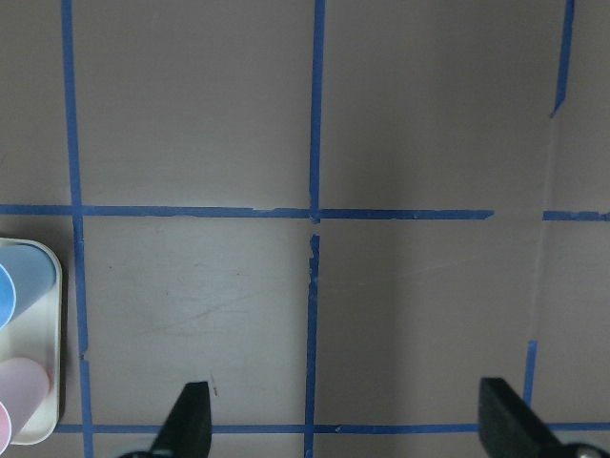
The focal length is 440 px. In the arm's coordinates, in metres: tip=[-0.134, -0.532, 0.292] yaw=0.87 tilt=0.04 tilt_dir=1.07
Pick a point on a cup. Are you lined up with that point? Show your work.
Cup: at (24, 379)
Spot straight below the gripper: (311, 255)
Error right in the image ≈ -0.284 m
Error up in the image ≈ -0.110 m
Image right, in the arm's axes = (cos(yaw), sin(yaw)) = (cos(0.87), sin(0.87)) = (0.645, 0.764)
Image up, in the arm's axes = (-sin(yaw), cos(yaw)) = (-0.764, 0.645)
Move = error right × image right + error up × image up = -0.284 × (0.645, 0.764) + (-0.110) × (-0.764, 0.645) = (-0.099, -0.288) m
New position = tip + move = (-0.134, -0.532) + (-0.099, -0.288) = (-0.233, -0.820) m
Distance to move = √((-0.099)² + (-0.288)²) = 0.305 m
Lined up (within 0.02 m)? 0.305 ≥ 0.02, so no
